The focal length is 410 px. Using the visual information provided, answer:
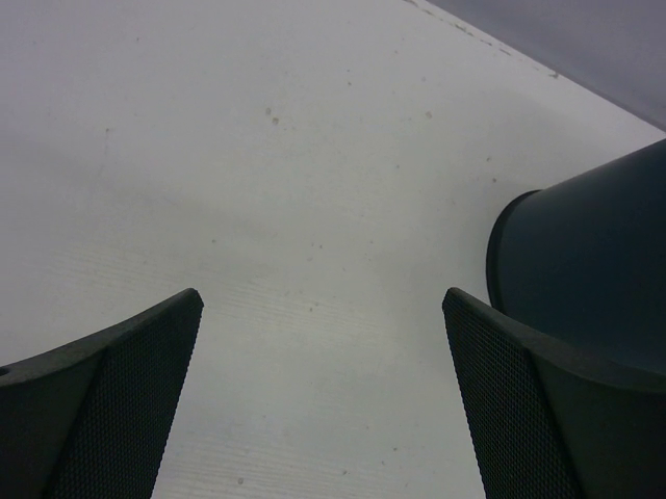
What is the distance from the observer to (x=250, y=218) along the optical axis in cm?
35.6

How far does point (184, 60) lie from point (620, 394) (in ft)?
1.336

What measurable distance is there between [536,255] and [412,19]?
316 millimetres

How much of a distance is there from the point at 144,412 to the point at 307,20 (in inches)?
17.02

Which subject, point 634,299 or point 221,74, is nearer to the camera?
point 634,299

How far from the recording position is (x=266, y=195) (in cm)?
36.6

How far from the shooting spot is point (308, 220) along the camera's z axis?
0.376 metres

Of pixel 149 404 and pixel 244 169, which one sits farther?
pixel 244 169

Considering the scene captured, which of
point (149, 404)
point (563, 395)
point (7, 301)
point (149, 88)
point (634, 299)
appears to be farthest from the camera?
point (149, 88)

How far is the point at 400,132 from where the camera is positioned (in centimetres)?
43.7

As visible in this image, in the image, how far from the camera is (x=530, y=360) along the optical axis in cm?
8.7

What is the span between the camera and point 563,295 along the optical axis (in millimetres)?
356

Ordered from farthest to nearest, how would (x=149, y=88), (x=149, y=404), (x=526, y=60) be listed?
(x=526, y=60)
(x=149, y=88)
(x=149, y=404)

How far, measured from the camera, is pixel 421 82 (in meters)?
0.465

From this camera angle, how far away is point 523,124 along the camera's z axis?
0.513 m

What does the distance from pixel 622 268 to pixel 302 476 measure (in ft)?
0.982

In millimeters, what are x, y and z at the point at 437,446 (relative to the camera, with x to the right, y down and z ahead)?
(90, 179, 373)

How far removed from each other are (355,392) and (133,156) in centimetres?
27.4

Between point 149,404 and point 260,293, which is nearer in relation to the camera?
point 149,404

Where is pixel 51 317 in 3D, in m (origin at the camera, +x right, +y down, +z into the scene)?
(-0.206, 0.046, 0.287)

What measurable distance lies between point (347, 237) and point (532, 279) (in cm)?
18.2

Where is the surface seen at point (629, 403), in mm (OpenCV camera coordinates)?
(43, 23, 60)

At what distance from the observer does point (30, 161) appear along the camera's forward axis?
304 mm
